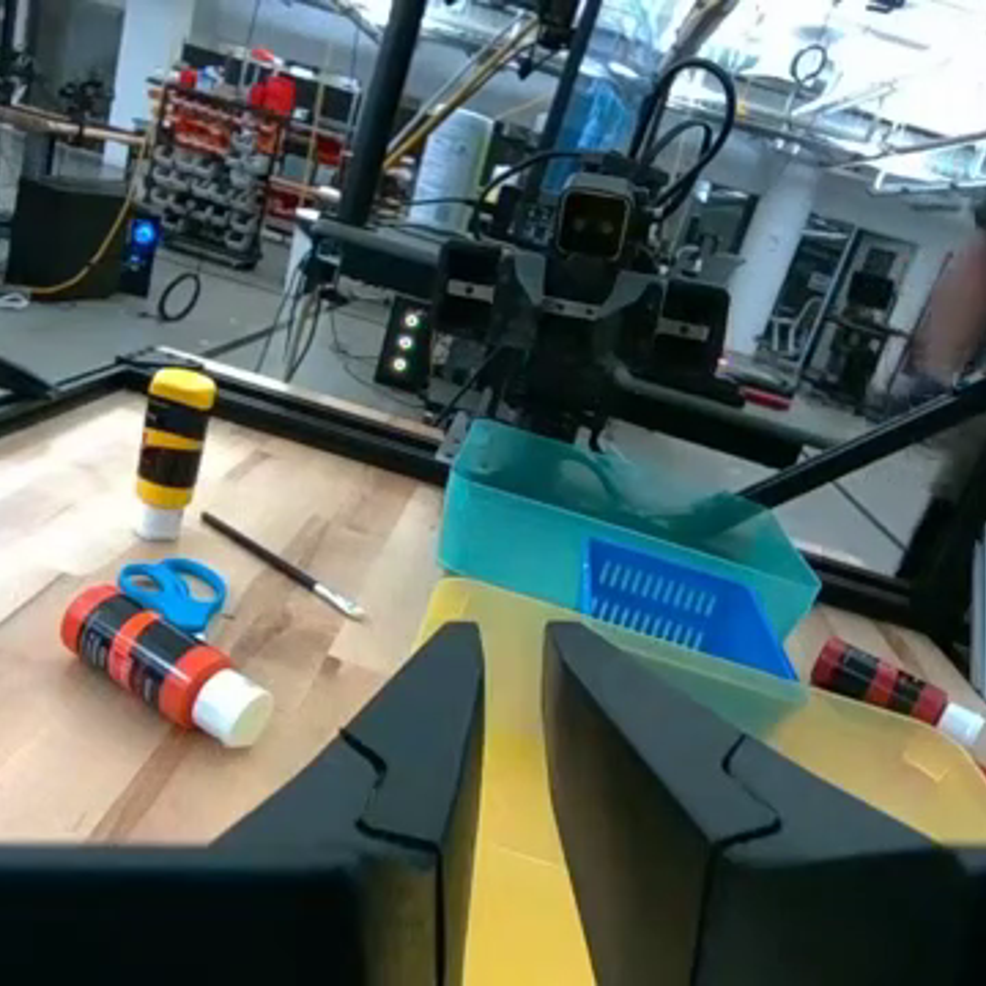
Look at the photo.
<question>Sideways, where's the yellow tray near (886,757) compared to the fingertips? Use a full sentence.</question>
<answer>To line the gripper up with the yellow tray, it needs to move 20.2 cm to the right.</answer>
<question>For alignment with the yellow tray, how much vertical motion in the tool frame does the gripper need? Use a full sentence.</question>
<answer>The TCP, moving up or down in the tool frame to center on the yellow tray, needs to go 20.0 cm down.</answer>
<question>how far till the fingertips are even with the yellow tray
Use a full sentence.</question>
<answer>The fingertips would draw level with the yellow tray after a forward move of 25.4 cm.</answer>
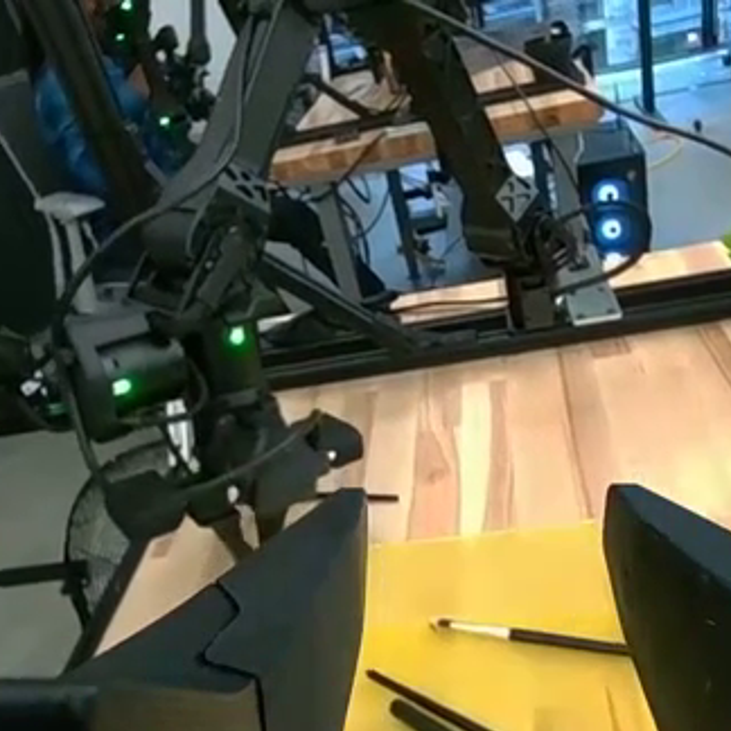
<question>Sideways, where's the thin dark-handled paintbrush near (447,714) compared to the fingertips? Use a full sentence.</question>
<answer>To line the gripper up with the thin dark-handled paintbrush near (447,714), it needs to move 0.2 cm to the left.</answer>
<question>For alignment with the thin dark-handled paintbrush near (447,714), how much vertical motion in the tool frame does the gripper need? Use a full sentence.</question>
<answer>The TCP, moving up or down in the tool frame to center on the thin dark-handled paintbrush near (447,714), needs to go 27.2 cm down.</answer>
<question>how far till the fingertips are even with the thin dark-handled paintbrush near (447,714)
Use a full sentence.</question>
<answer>The fingertips would draw level with the thin dark-handled paintbrush near (447,714) after a forward move of 24.6 cm.</answer>
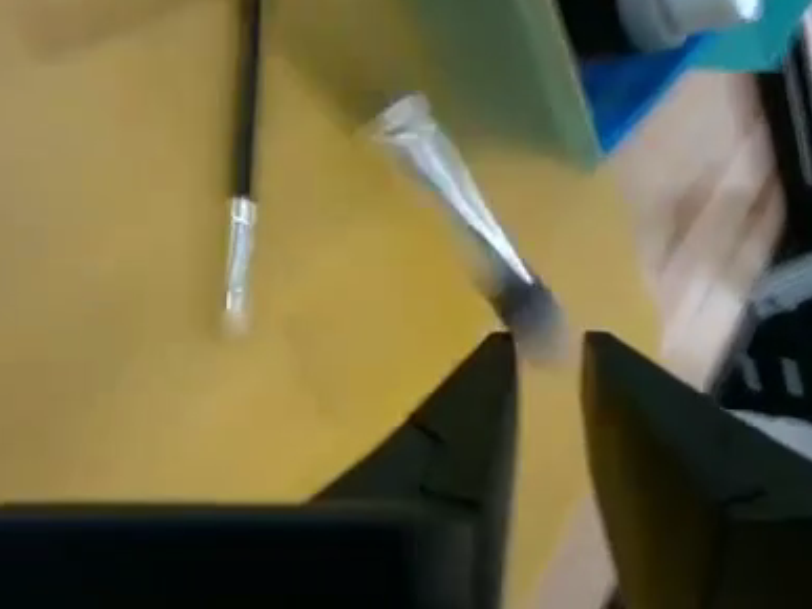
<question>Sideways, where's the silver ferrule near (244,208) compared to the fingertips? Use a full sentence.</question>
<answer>To line the gripper up with the silver ferrule near (244,208), it needs to move 7.8 cm to the left.</answer>
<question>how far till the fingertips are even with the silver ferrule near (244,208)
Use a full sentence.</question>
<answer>The fingertips would draw level with the silver ferrule near (244,208) after a forward move of 8.0 cm.</answer>
